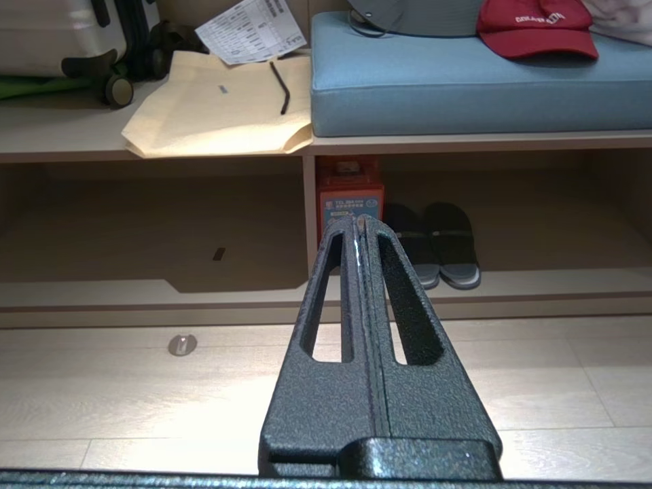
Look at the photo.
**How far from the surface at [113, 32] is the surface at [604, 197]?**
about 120.3 cm

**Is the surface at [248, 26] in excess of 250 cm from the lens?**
no

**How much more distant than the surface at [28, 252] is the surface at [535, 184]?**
about 18.3 cm

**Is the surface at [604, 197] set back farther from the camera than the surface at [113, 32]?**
yes

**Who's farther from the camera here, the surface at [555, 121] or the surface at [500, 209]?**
the surface at [500, 209]

